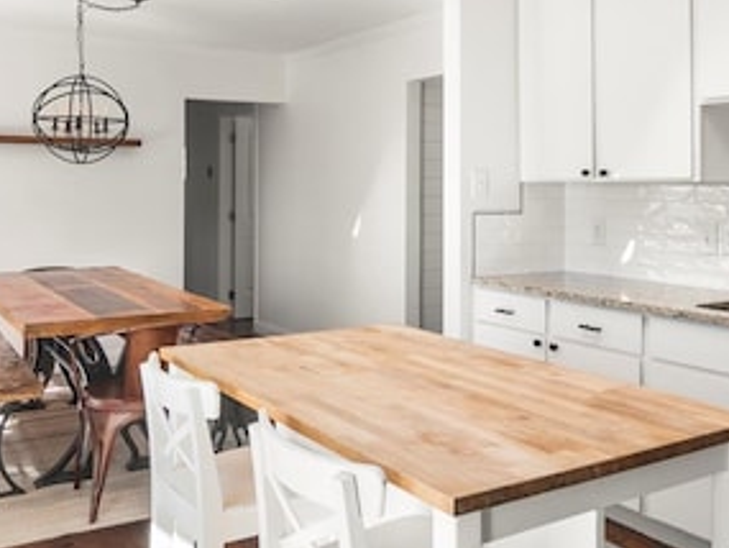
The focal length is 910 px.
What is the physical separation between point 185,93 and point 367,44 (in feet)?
5.03

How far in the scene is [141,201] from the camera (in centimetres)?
683

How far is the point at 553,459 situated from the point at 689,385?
1.68 m

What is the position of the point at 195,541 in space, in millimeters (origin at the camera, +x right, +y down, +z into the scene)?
(-354, 571, 2018)

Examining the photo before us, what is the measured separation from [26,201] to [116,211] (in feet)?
1.94

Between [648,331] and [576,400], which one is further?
[648,331]

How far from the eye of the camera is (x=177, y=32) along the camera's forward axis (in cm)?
627

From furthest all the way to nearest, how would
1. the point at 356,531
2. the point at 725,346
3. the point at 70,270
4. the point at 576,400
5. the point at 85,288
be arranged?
the point at 70,270 → the point at 85,288 → the point at 725,346 → the point at 576,400 → the point at 356,531

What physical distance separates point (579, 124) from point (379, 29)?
2.53 metres

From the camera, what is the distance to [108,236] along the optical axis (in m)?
6.74

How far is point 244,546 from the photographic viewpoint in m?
3.42

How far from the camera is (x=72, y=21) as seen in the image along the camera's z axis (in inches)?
235

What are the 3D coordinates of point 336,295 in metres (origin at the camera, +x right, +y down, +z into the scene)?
(-0.19, 0.16, 6.85)

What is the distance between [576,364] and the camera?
3497 mm

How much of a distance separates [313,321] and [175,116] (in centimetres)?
187

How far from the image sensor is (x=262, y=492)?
1728 millimetres

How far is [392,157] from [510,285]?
245 cm

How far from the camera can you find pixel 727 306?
10.5ft

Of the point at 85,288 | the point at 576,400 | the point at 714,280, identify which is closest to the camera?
the point at 576,400

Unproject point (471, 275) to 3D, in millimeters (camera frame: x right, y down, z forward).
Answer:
(496, 4, 4095)

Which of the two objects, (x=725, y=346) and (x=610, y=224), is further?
(x=610, y=224)

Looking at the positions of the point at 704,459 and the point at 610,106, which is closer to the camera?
the point at 704,459

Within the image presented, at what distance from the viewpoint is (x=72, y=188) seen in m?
6.60
